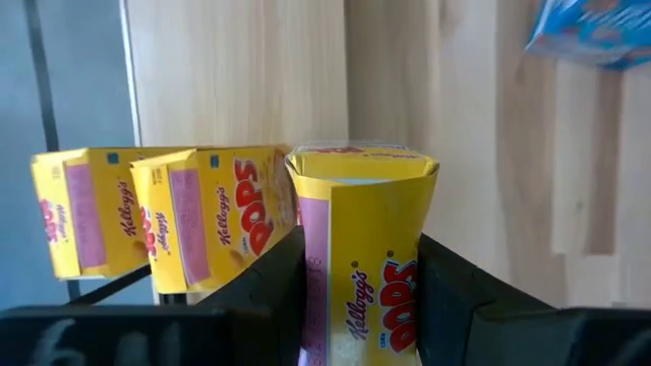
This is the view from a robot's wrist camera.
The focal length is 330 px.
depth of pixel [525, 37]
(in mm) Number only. 258
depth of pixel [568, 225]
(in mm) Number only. 267
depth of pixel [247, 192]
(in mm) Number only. 201
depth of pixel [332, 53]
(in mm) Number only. 250
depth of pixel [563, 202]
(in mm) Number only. 266
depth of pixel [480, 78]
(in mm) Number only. 269
